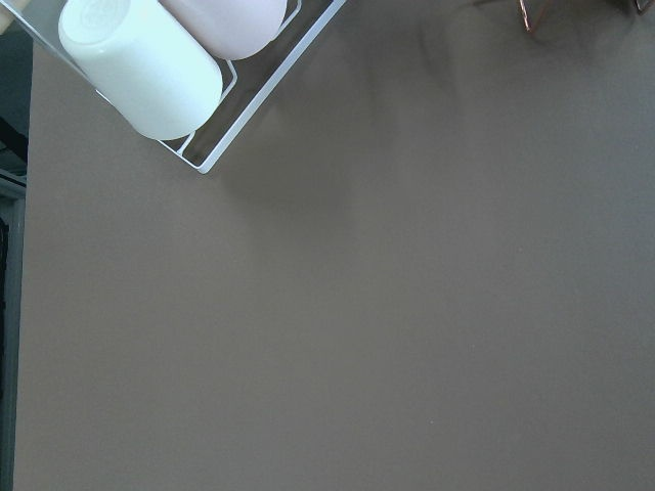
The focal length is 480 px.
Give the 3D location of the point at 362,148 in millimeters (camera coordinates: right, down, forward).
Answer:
(29, -83, 398)

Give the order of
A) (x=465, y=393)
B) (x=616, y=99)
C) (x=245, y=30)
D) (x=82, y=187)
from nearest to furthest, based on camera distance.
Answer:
(x=245, y=30)
(x=465, y=393)
(x=616, y=99)
(x=82, y=187)

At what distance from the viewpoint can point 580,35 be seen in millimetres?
391

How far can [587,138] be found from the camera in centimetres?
37.5

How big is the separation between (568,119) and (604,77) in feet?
0.151

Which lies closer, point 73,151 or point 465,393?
point 465,393

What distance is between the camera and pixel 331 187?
15.59 inches

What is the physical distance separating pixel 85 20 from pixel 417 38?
26.2 centimetres

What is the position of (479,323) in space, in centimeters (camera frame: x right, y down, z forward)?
(11.5, 5.7, 36.2)

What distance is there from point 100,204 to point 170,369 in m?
0.160

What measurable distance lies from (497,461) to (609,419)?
8.5cm

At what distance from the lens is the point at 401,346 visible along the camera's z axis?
1.203 ft

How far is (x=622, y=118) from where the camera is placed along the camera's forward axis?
1.229 ft

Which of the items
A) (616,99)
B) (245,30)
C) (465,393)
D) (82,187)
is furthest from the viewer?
(82,187)

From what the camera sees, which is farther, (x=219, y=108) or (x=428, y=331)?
(x=219, y=108)

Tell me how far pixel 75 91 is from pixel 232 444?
34.9cm

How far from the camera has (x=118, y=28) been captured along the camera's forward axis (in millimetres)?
261

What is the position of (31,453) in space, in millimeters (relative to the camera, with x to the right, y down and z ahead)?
(-244, 169, 390)

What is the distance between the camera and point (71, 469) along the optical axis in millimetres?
383

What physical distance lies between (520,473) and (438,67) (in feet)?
1.062

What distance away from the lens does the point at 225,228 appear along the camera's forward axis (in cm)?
40.2

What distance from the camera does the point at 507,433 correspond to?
0.346m
